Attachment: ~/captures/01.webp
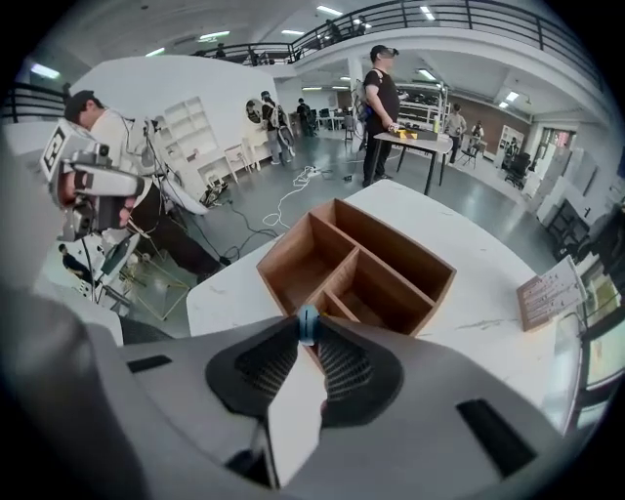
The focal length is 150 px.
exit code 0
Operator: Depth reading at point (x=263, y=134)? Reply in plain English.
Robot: Roughly 2.85 m.
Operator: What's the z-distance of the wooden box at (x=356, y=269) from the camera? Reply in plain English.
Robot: Its depth is about 0.19 m.
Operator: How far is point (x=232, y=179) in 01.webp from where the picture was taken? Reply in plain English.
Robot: Roughly 2.93 m.
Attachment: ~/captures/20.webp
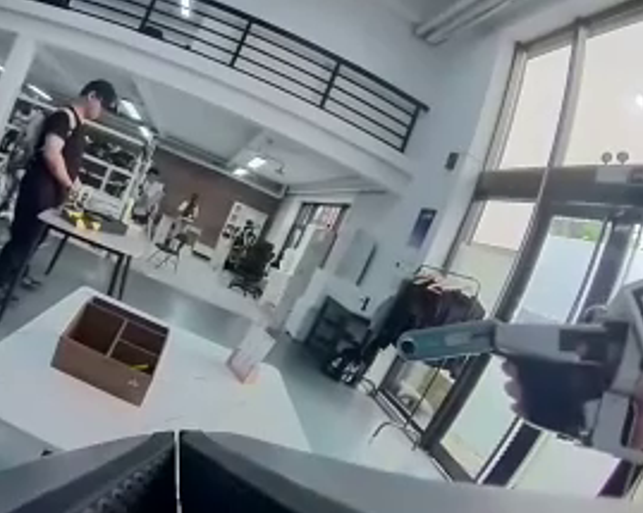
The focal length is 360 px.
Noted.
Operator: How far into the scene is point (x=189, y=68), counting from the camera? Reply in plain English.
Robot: The camera is 3.80 m from point (x=189, y=68).
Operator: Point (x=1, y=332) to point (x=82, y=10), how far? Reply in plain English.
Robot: Roughly 4.47 m.
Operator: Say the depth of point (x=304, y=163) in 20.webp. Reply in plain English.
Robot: About 5.71 m.
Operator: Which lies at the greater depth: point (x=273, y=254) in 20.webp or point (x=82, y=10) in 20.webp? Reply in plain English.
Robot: Point (x=273, y=254) in 20.webp is more distant.
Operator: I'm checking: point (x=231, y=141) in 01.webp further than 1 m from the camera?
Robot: yep
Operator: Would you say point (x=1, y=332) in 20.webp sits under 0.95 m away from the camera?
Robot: nope
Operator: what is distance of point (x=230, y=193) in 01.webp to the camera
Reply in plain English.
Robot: Estimated at 2.42 m.
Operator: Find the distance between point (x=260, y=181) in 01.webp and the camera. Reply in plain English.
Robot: Roughly 2.54 m.
